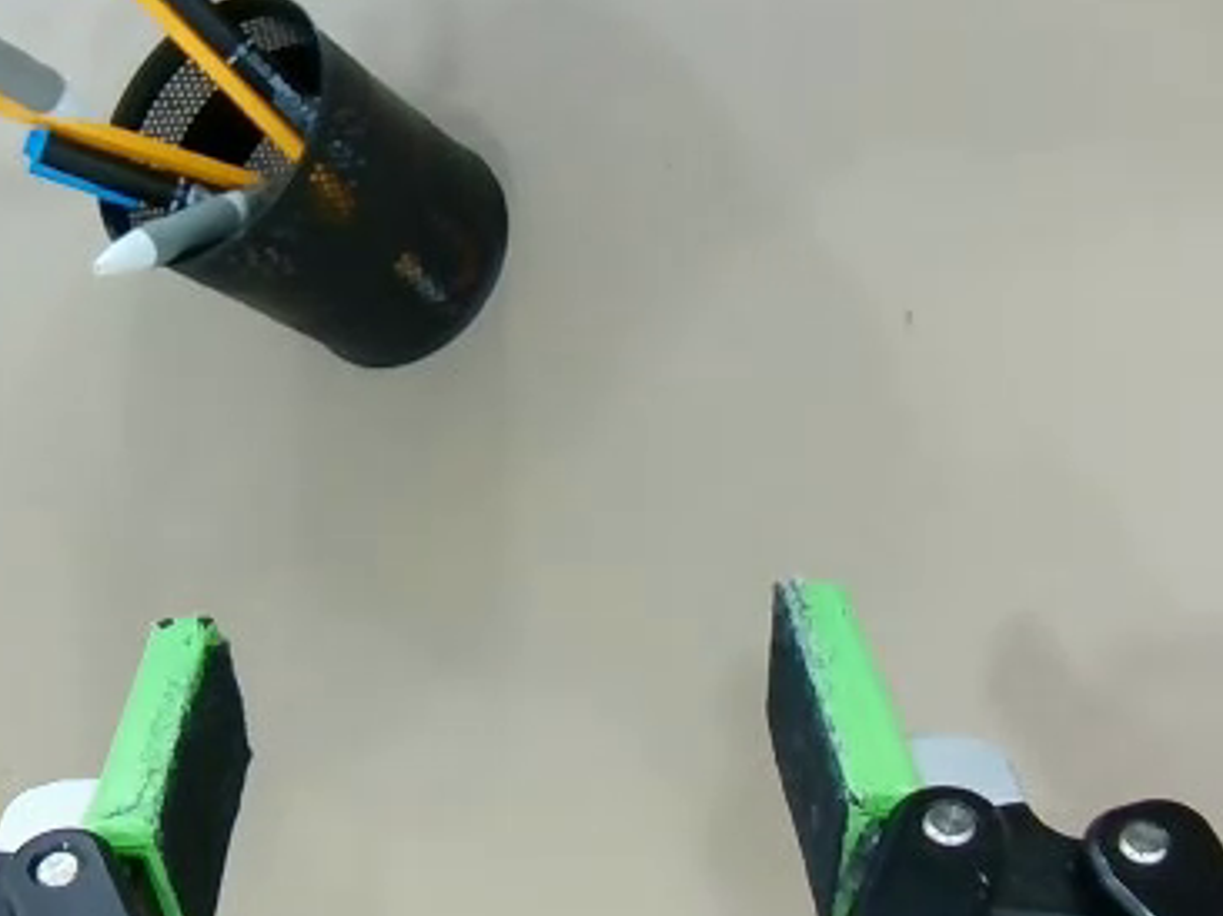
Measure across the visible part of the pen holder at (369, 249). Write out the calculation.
Physical span ≈ 12.5 cm
Edges: (144, 63), (463, 327)
Apparent span = √((463 - 144)² + (327 - 63)²) = 414 px
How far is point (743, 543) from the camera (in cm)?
31.5
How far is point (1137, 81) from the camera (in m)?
0.292
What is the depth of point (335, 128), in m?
0.304
